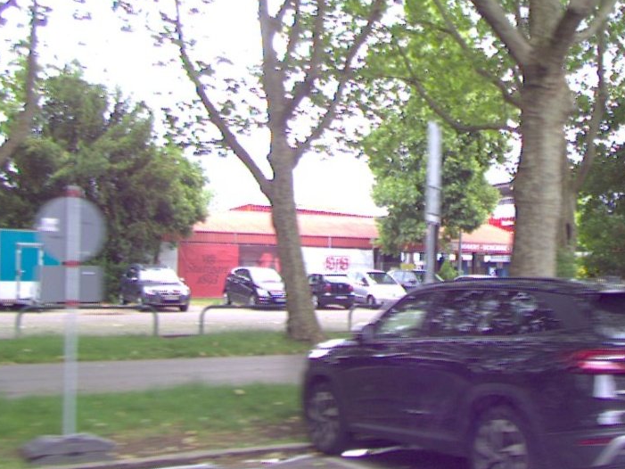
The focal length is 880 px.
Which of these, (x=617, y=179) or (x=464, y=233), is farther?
(x=464, y=233)

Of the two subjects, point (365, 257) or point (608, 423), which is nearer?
point (608, 423)

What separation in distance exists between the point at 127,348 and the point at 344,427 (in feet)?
28.1

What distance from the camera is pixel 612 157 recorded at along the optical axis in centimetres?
2512

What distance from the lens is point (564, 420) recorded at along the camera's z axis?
561cm

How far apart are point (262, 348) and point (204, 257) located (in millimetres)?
25088

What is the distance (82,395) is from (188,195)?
29689 mm

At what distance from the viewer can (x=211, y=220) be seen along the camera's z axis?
46.1 m

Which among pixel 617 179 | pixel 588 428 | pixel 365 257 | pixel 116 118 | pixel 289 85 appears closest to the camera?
pixel 588 428

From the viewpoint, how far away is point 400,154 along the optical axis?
43.7 meters

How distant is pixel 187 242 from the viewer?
41.6 meters

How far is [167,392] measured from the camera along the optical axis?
1098cm

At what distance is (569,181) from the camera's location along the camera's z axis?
22.6m

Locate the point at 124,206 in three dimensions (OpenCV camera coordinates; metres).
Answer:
(-7.78, -1.10, 37.61)

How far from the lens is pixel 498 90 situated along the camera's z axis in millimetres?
24547

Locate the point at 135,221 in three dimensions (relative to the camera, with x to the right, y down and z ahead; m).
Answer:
(-7.21, -0.49, 37.06)

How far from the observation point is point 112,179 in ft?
122

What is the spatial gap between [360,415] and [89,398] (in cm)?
428

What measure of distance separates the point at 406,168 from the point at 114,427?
115ft

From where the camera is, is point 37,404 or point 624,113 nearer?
point 37,404

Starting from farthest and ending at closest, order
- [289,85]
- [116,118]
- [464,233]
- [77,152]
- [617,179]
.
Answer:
1. [464,233]
2. [116,118]
3. [77,152]
4. [617,179]
5. [289,85]

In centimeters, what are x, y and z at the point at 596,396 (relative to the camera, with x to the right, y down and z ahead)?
(190, 104, 571)

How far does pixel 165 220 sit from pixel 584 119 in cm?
1934
